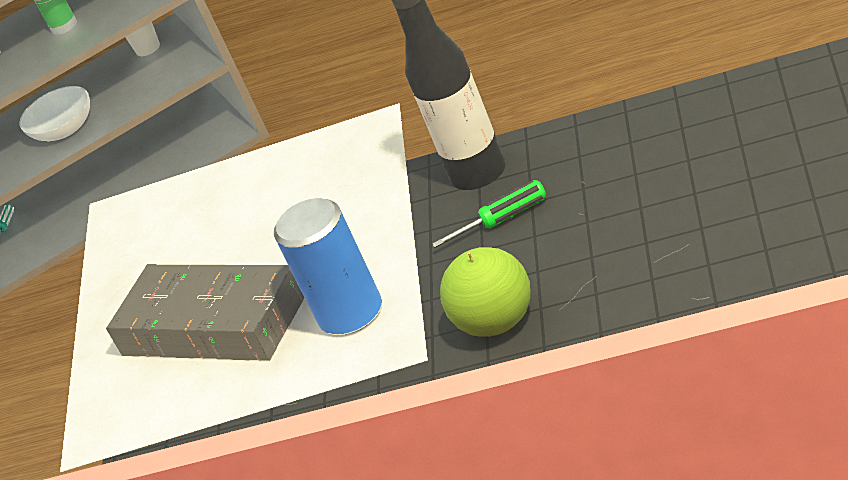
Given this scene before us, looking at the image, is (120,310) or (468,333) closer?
(468,333)

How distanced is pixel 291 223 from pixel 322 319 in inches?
4.02

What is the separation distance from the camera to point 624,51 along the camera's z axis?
11.056 feet

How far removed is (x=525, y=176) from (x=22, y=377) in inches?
61.57

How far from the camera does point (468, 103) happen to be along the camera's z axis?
186.6 cm

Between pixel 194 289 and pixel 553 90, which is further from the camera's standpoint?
pixel 553 90

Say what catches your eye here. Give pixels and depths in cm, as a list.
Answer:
- screwdriver (504, 208): 185.2 cm
- box (206, 312): 184.7 cm

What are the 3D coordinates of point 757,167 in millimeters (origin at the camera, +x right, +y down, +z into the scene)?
(313, -68, 1802)

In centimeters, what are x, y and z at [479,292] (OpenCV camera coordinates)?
(4.9, 4.6, 169.7)

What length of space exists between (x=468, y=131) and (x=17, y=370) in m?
1.592

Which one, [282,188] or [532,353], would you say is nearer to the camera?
[532,353]

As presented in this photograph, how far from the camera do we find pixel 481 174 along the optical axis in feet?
6.270

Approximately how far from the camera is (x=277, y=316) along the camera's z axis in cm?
183.5

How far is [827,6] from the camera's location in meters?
3.271

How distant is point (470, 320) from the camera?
5.601 feet

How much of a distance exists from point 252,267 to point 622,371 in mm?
745

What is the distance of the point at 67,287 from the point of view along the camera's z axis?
3390 mm

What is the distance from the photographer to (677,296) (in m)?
1.705
